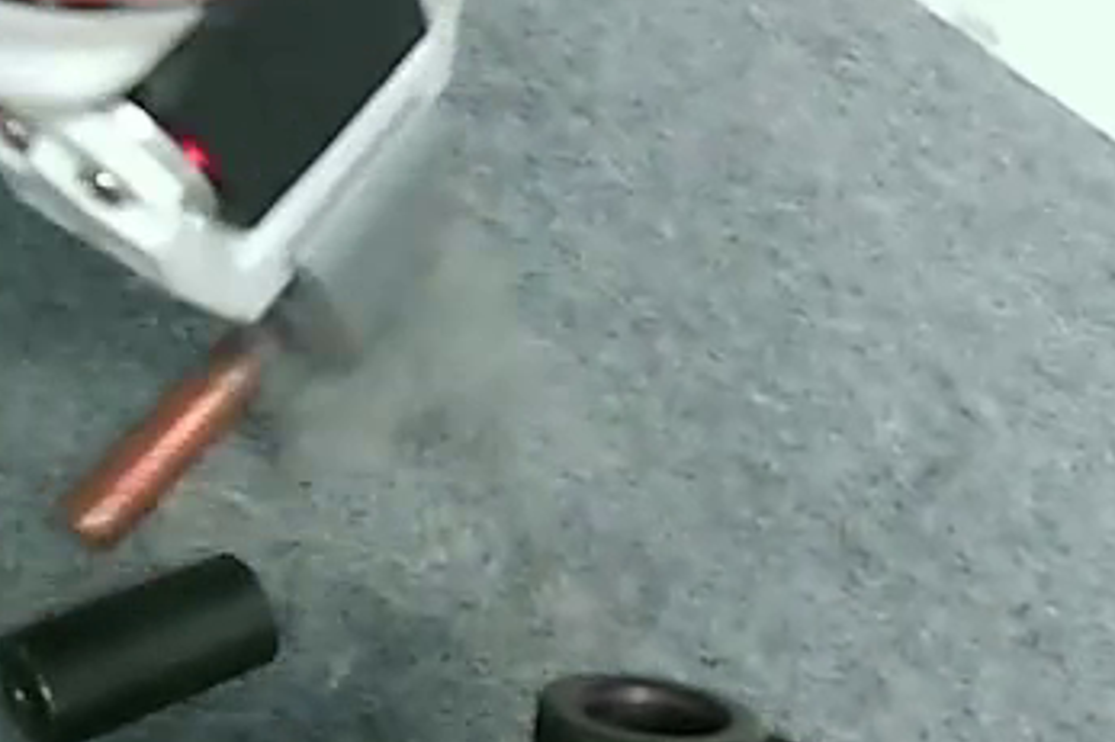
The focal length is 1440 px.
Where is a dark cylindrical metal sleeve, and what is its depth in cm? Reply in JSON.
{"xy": [98, 666], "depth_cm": 18.9}
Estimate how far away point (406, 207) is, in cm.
16.3
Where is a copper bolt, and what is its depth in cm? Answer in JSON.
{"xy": [197, 412], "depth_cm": 19.2}
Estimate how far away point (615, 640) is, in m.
0.237
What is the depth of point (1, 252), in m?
0.244
